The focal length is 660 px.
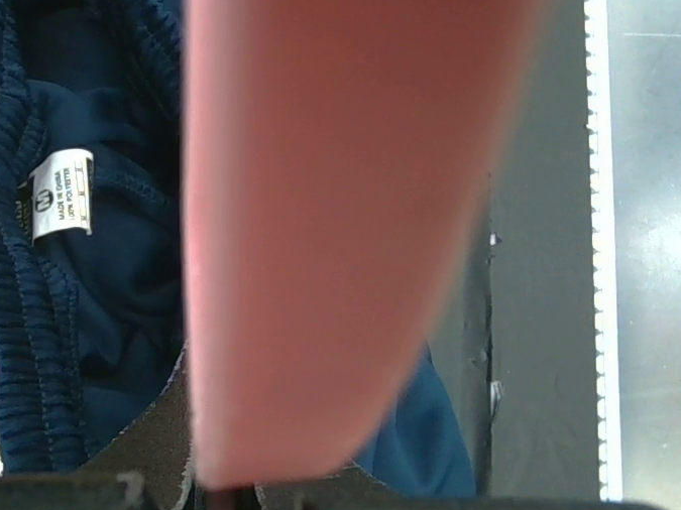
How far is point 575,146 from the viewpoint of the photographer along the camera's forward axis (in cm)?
37.6

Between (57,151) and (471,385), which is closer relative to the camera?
(57,151)

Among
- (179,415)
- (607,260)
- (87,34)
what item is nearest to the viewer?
(179,415)

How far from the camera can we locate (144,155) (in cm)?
24.7

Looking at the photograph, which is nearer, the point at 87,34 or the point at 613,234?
the point at 87,34

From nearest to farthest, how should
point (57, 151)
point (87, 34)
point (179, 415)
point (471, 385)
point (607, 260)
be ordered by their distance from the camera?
1. point (179, 415)
2. point (57, 151)
3. point (87, 34)
4. point (471, 385)
5. point (607, 260)

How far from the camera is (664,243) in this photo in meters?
0.377

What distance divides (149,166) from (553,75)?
0.238 meters

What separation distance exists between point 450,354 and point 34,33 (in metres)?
0.242

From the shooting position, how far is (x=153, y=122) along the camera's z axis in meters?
0.254

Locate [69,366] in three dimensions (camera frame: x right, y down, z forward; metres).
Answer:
(-0.080, 0.033, 0.182)

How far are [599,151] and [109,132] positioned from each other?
0.866ft

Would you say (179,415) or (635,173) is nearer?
(179,415)

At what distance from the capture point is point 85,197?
0.717 ft

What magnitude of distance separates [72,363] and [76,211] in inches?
2.27

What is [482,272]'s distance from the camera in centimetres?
35.2

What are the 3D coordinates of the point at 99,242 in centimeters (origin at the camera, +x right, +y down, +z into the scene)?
(-8.8, -0.5, 22.8)

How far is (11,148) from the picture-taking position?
20.2cm

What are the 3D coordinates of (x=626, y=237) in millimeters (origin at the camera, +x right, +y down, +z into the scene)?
(147, -9, 373)

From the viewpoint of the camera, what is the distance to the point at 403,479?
27.9cm

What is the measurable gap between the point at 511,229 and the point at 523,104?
70 millimetres

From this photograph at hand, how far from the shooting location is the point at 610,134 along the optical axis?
1.253 ft

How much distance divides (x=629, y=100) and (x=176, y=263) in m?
0.272
